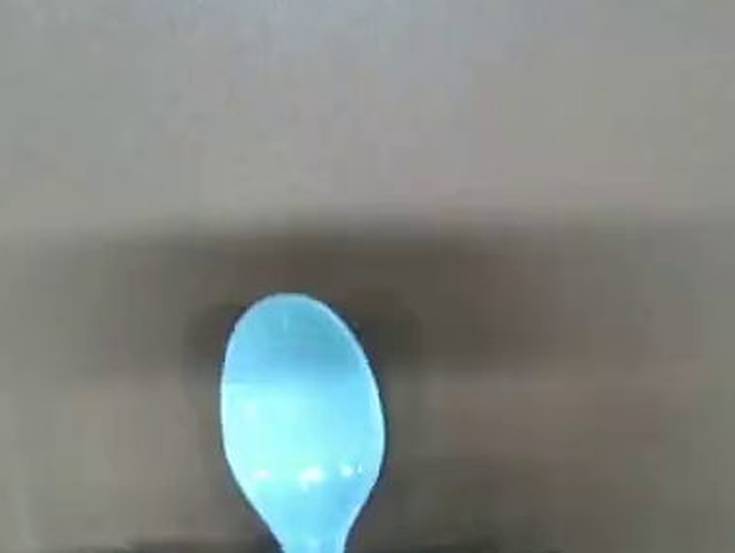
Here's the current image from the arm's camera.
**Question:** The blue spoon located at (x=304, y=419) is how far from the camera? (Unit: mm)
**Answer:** approx. 146 mm

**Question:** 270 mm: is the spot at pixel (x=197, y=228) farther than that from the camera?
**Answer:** nope

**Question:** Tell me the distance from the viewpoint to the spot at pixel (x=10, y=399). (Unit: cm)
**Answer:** approx. 15.6 cm

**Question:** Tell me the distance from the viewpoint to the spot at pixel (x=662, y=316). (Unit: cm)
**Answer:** approx. 15.0 cm

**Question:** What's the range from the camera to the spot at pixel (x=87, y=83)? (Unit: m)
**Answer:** approx. 0.143 m

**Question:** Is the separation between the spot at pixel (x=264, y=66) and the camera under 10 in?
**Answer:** yep

